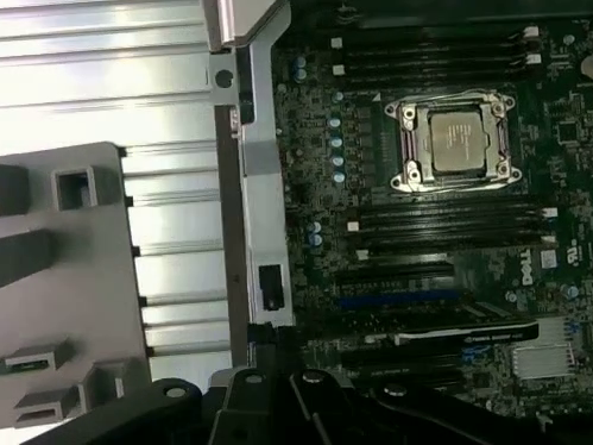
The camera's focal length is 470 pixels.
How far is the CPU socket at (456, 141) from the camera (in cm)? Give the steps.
Physical span ~ 8.3 cm
Endpoints: (401, 146), (508, 137)
Span in pixels = sqrt((508 - 401)**2 + (146 - 137)**2) = 107 px
Depth = focal length * physical span / span in pixels = 470 * 8.3 / 107 = 36.5 cm
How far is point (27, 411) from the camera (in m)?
0.335
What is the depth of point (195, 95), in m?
0.376
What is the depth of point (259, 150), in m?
0.217
